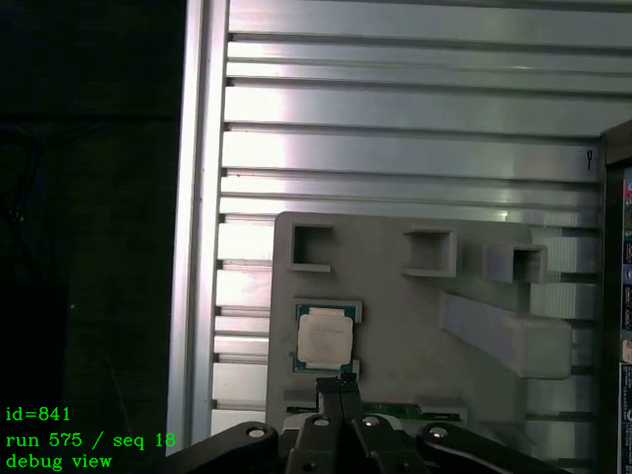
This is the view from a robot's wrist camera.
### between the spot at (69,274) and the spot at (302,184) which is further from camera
The spot at (69,274), I'd say.

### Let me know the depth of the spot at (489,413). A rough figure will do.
Roughly 33cm.

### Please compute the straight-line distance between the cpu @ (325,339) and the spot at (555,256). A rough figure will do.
Roughly 21cm in a straight line.

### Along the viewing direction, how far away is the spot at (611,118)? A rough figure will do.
Roughly 34cm.

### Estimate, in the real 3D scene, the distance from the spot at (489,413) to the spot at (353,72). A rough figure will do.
Close to 31cm.

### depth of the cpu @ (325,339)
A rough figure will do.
Depth: 31cm.

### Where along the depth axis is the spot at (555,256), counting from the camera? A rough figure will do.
34cm.

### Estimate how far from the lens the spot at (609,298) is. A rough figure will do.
Somewhere near 32cm.

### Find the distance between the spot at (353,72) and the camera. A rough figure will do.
Around 34cm.

